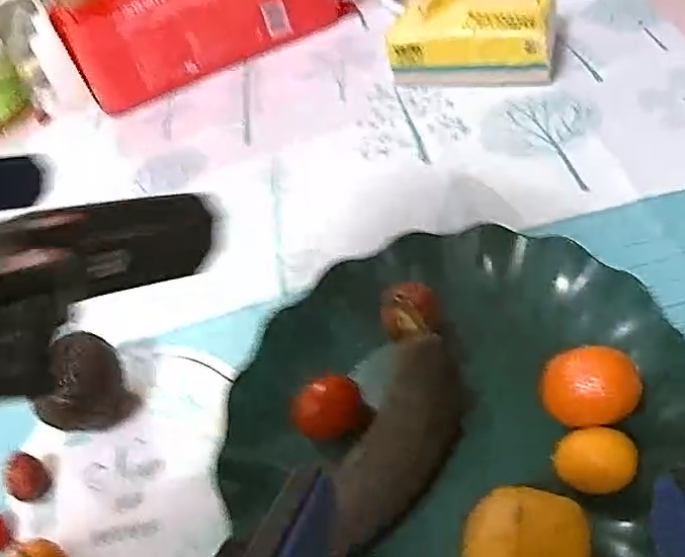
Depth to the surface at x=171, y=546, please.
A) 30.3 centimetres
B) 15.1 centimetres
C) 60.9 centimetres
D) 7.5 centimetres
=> A
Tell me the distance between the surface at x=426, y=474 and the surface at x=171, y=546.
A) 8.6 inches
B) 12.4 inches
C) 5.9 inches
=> C
